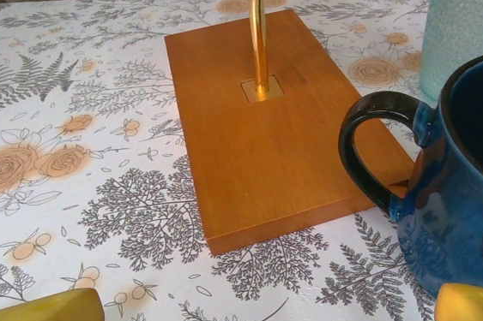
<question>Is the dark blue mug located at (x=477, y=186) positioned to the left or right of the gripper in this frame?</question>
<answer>right</answer>
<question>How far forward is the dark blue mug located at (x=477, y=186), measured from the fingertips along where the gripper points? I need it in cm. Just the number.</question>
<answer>1.6</answer>
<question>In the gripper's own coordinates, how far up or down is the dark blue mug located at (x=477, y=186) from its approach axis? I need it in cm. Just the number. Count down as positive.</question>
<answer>-2.8</answer>
